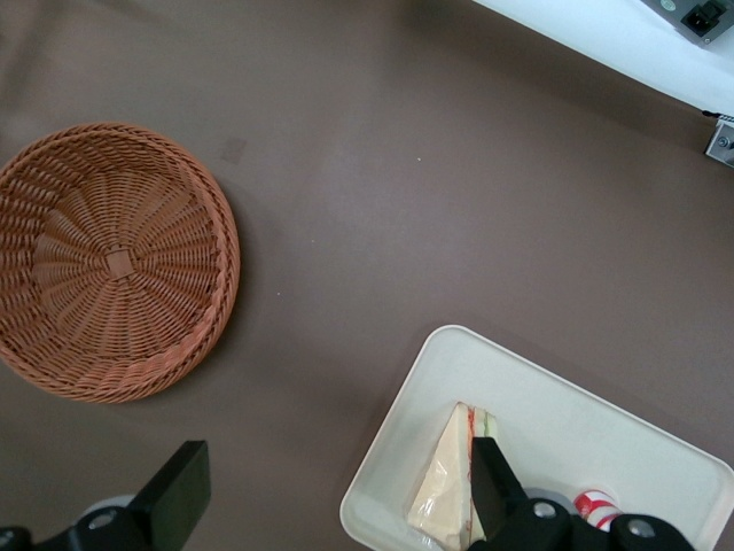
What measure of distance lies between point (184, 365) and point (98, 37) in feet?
1.336

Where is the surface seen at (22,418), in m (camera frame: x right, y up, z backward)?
(-0.408, -0.159, -0.518)

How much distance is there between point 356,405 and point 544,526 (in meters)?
0.422

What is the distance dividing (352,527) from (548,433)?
24.4cm

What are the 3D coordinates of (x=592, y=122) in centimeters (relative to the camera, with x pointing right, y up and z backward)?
(25.4, 18.3, -50.5)

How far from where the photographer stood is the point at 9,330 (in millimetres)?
476

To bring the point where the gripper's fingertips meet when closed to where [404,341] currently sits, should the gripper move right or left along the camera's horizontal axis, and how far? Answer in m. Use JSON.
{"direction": "right", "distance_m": 0.050}

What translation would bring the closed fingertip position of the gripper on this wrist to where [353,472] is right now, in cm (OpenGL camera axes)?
(-0.7, -16.3, -34.0)

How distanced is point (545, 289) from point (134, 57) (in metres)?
0.553

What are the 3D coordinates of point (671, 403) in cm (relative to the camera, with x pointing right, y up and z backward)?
(33.6, -13.5, -49.4)

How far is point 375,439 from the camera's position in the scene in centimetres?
49.4

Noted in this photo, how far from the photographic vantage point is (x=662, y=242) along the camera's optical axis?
0.499m

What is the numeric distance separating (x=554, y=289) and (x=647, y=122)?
0.219 metres

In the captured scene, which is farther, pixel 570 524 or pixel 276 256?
pixel 276 256

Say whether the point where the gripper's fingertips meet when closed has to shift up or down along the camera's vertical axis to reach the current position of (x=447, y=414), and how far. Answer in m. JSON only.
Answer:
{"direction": "down", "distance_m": 0.097}

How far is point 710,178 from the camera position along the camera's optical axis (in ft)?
1.637

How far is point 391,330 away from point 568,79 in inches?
13.83

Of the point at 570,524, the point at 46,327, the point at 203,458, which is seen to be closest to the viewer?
the point at 570,524

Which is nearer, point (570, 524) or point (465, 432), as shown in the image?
point (570, 524)

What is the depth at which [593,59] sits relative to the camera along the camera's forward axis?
50.8cm

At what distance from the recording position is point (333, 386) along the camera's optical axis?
50.6cm

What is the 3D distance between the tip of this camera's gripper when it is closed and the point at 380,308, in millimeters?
345

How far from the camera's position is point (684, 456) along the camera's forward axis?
49.1 centimetres

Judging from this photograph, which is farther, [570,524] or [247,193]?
[247,193]

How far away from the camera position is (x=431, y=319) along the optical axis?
505 millimetres

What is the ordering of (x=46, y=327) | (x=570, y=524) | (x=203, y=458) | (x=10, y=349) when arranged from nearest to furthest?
(x=570, y=524) → (x=203, y=458) → (x=10, y=349) → (x=46, y=327)

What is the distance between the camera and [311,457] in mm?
505
